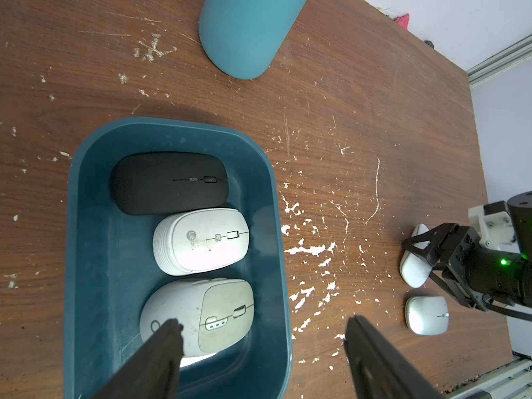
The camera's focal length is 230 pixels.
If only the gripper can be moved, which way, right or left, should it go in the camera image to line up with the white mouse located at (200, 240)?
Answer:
Left.
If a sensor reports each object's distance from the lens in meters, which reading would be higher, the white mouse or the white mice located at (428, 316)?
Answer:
The white mice.
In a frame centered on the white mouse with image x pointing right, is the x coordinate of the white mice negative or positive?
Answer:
Positive.
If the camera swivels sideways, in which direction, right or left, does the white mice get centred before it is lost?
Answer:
Right.
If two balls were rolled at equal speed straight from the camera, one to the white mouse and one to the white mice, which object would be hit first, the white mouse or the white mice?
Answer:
The white mouse.
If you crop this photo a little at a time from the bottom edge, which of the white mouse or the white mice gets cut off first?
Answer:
The white mice.
